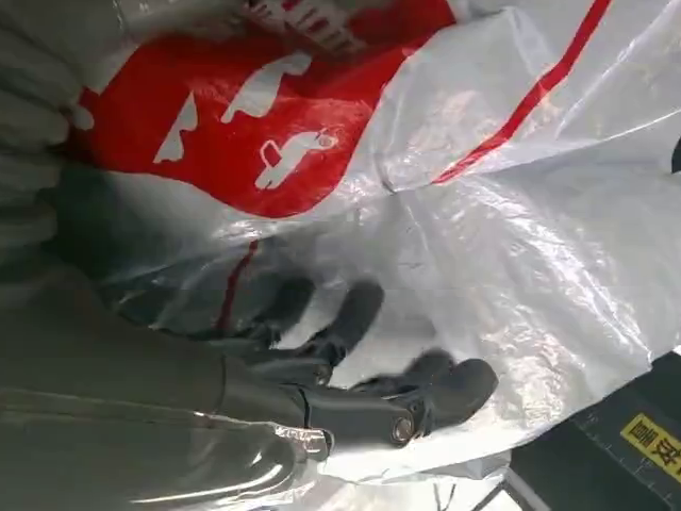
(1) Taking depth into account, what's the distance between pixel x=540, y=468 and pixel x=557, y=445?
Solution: 1.9cm
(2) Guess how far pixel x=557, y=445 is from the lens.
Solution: 29.1cm
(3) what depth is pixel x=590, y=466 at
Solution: 27.6cm
